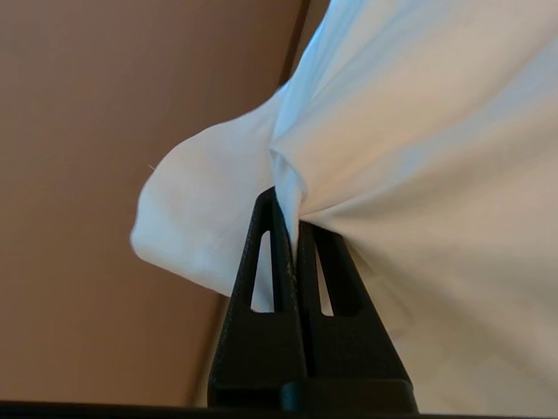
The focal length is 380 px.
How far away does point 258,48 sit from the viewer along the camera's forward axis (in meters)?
1.39

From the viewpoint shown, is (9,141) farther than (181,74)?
No

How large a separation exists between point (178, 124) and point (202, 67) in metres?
0.22

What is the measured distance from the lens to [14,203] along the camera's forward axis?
71.3cm

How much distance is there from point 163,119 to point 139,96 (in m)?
0.09

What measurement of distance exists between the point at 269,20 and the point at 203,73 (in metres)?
0.46

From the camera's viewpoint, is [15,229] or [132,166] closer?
[15,229]

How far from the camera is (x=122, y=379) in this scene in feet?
2.98

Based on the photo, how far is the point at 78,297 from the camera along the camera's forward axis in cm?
82.0

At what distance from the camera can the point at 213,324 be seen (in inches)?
46.42

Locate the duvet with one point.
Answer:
(404, 146)

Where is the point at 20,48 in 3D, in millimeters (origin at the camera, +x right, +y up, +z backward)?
(-519, 324, -725)

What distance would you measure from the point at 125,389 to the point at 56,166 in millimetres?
572

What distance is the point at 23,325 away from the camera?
28.51 inches

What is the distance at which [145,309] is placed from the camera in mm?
971

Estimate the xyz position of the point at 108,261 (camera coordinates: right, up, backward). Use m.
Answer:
(-0.411, -0.126, -0.886)

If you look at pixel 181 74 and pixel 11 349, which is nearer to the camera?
pixel 11 349

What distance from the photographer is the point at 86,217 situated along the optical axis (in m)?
0.84
